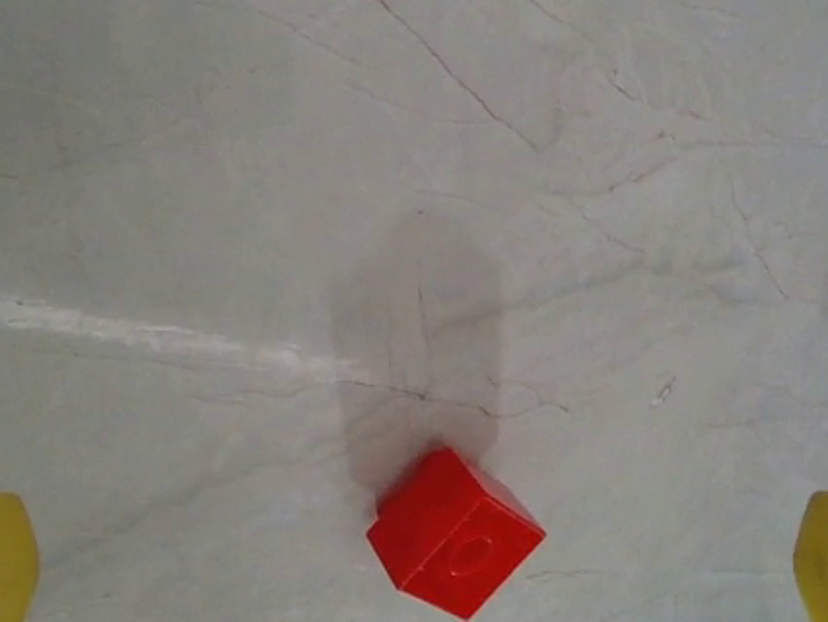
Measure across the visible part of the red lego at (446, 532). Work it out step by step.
Actual size ≈ 3.6 cm
Edges: (401, 486), (498, 584)
Size in pixels = √((498 − 401)² + (584 − 486)²) = 138 px
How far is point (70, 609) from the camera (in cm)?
17.0
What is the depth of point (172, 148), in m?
0.14
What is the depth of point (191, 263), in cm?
15.0
